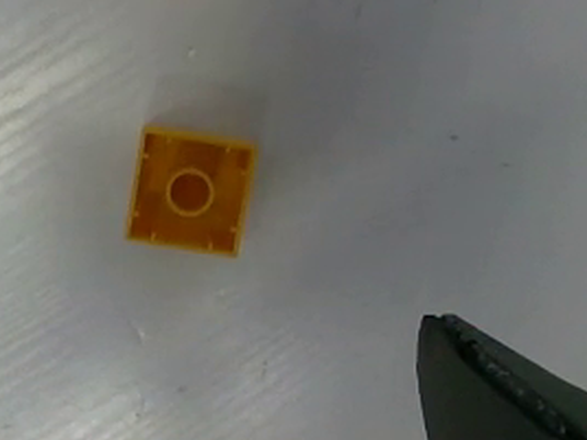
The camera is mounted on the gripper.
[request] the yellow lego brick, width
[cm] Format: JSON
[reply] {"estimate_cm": 3.2}
